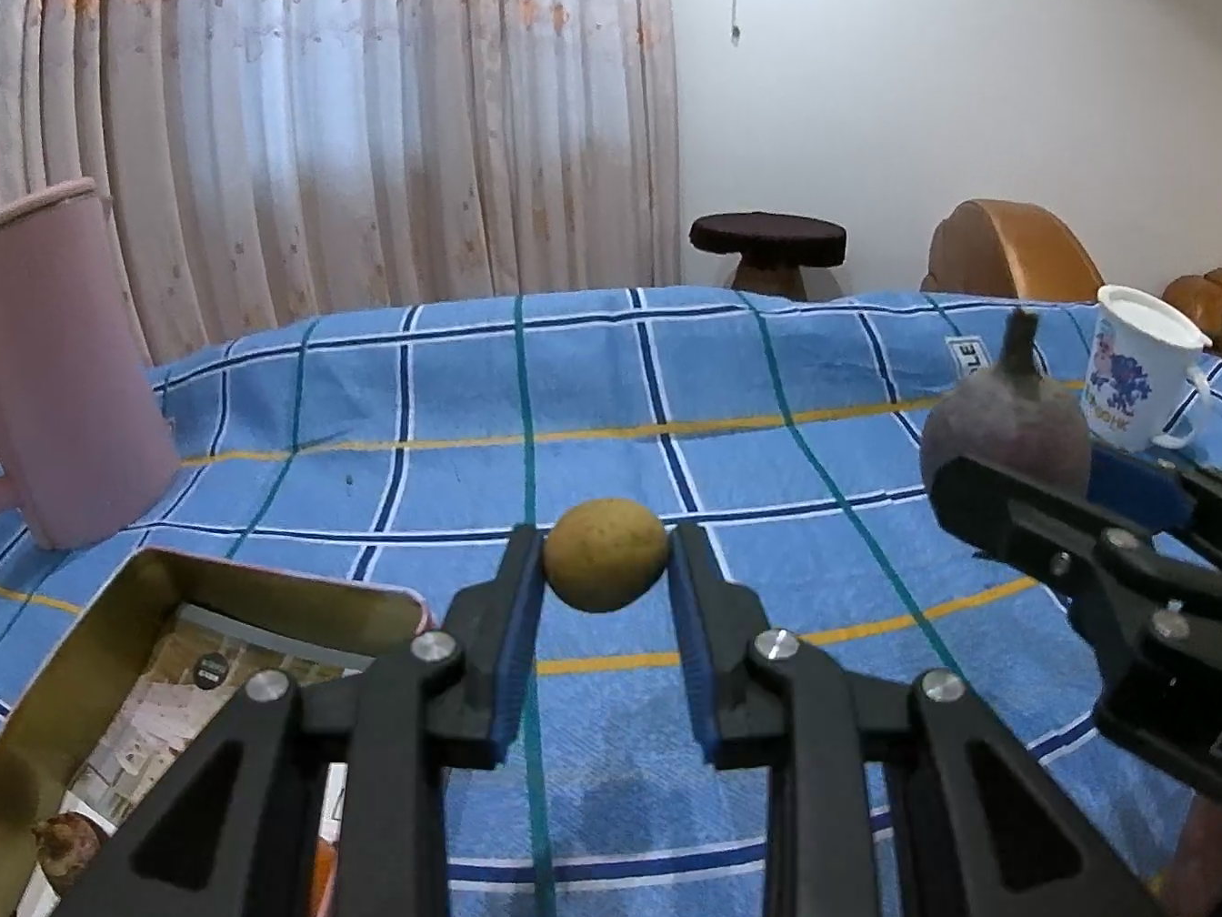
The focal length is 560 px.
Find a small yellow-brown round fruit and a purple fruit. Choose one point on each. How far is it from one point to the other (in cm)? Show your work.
Small yellow-brown round fruit: pixel (605, 554), depth ~ 10.6 cm
Purple fruit: pixel (1008, 429), depth ~ 9.9 cm
Gap across the image ~ 9.2 cm
Depth gap = 10.6 - 9.9 = 0.7 cm
Distance = sqrt(gap across the image**2 + depth gap**2) = sqrt(9.2**2 + 0.7**2) = 9.2 cm
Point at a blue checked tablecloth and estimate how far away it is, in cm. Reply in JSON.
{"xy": [585, 407], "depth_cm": 33.0}
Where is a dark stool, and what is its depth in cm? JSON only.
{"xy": [767, 247], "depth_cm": 185.7}
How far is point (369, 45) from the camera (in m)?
0.951
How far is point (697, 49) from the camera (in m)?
2.102
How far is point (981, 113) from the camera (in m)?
1.729
